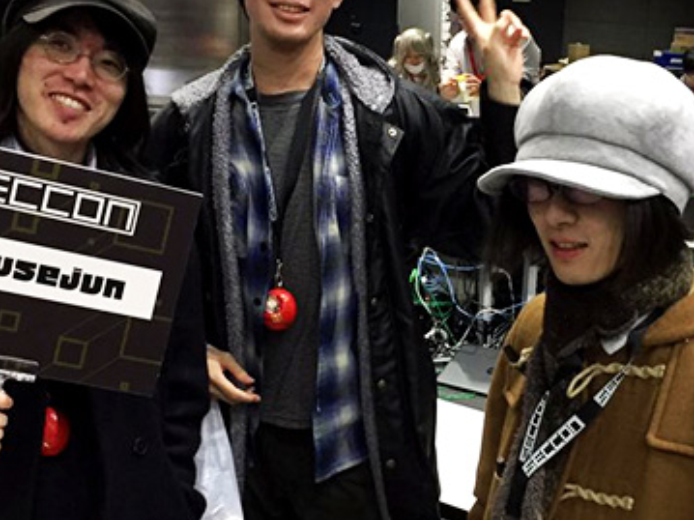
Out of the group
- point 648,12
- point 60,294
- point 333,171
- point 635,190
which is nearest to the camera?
point 635,190

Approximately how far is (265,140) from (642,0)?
1037cm

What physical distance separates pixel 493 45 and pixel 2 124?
0.72 metres

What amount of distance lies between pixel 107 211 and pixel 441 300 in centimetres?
390

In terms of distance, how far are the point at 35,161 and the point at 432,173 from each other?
71 cm

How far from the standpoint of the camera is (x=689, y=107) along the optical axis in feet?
3.61

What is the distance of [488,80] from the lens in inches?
64.2

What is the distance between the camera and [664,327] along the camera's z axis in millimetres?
1120

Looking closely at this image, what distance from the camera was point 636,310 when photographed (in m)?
1.12

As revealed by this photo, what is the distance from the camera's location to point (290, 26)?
5.73ft

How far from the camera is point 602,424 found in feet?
3.81

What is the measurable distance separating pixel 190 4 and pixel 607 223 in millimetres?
5031

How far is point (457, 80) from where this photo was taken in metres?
6.47

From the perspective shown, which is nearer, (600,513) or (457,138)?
(600,513)

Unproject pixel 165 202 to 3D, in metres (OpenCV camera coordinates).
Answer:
(-0.24, -0.08, 1.46)

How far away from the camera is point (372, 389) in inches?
72.7

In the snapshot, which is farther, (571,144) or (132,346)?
(132,346)

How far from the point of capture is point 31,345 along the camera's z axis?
1449mm

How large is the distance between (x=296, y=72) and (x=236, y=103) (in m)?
0.12

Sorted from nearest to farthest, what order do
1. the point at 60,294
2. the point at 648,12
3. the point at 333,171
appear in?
the point at 60,294, the point at 333,171, the point at 648,12

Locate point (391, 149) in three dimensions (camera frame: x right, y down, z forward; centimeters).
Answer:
(8, -19, 182)

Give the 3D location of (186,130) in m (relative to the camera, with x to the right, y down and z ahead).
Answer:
(-0.27, -0.22, 1.86)
